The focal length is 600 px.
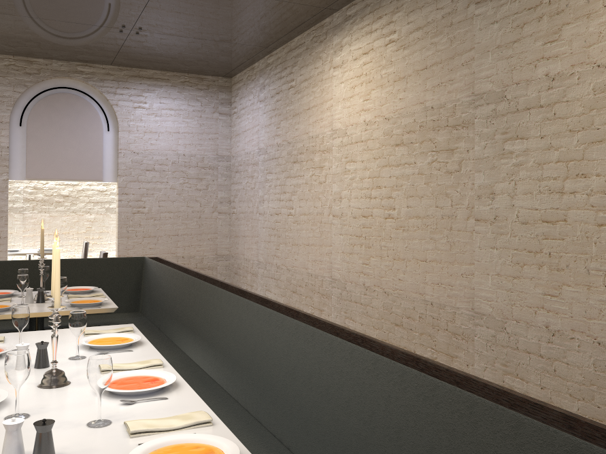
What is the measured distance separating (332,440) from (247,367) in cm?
99

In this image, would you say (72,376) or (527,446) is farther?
(72,376)

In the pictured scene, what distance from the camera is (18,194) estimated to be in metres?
10.8

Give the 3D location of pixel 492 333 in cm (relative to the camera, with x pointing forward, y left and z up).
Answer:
(475, -149, -83)

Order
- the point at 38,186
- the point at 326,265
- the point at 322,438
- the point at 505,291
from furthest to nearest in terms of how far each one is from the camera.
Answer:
the point at 38,186, the point at 326,265, the point at 505,291, the point at 322,438

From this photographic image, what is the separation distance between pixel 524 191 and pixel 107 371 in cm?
336

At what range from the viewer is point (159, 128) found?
33.7 feet

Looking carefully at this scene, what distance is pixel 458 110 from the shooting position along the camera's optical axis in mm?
5081

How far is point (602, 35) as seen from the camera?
3.78 meters

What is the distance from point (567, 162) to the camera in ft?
13.3

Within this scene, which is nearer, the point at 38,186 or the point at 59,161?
the point at 59,161

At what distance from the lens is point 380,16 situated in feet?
20.3

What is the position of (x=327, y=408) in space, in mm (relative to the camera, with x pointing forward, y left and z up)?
(2411, -97, -713)

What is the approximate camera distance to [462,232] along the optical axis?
16.6 ft

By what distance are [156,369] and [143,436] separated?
83 cm

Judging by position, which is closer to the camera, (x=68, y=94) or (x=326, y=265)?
(x=326, y=265)

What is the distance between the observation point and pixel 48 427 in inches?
70.7

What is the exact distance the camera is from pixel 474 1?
4866mm

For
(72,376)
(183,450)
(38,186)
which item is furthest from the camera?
(38,186)

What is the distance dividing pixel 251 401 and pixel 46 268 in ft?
9.52

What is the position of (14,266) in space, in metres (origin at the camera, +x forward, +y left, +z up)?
(5.75, 2.72, -0.37)

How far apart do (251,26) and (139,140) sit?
3.44 meters

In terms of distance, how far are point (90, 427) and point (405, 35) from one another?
15.8 feet
